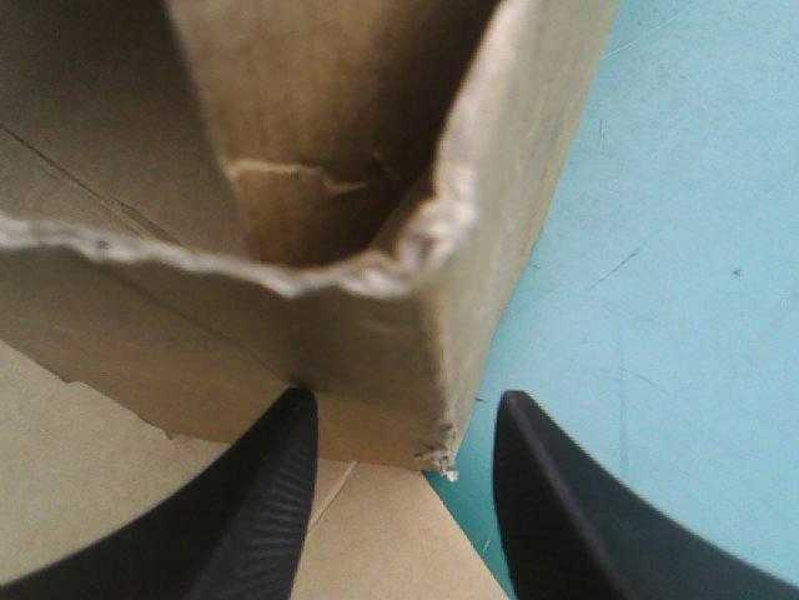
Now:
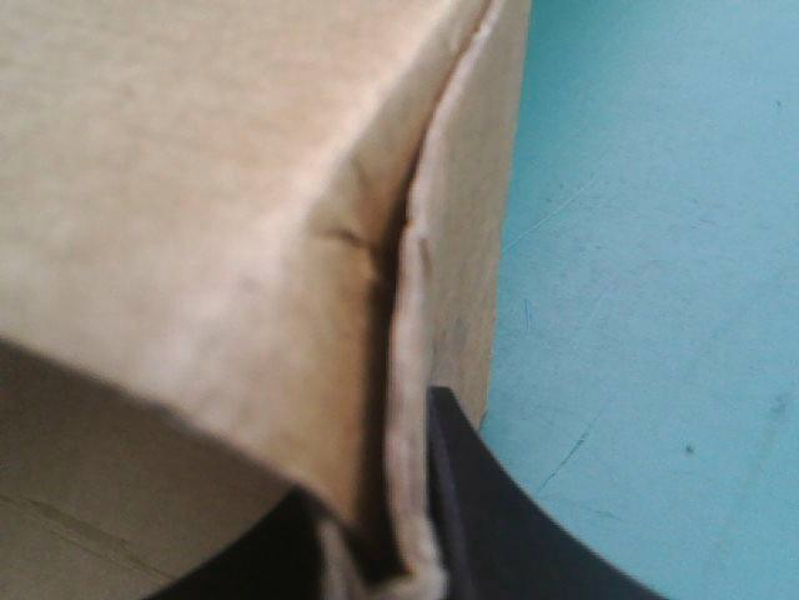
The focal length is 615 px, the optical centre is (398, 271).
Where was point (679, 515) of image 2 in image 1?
[716, 327]
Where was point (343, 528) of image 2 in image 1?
on the gripper
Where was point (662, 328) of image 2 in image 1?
[732, 160]
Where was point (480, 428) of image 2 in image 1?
[539, 230]
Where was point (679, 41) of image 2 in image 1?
out of view
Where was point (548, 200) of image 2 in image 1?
[639, 23]
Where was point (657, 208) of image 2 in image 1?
[749, 44]
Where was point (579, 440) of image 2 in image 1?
[633, 253]
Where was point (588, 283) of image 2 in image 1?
[666, 110]
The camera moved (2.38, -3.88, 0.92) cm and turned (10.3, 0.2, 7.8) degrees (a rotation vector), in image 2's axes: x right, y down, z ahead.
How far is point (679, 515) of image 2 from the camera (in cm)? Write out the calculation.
Same point in image 1: (716, 327)
Lens distortion: small
With the camera's turn undone = (716, 327) rotated by (-10.3, -0.2, -7.8) degrees = (734, 396)
Disparity in y = 396 - 515 = -119 px
Pixels from centre = 396 - 271 = 125 px
Depth = (focal length * move down - pixels from centre * move ahead) / disparity = (615 * (-3.88) - 125 * 0.92) / (-119) = (-2386.2 - 115) / (-119) = -2501.2 / (-119) = 21.0 cm
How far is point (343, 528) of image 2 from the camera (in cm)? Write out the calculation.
Same point in image 1: it moves with the camera, so can't triangulate
Estimated depth: about 7.3 cm
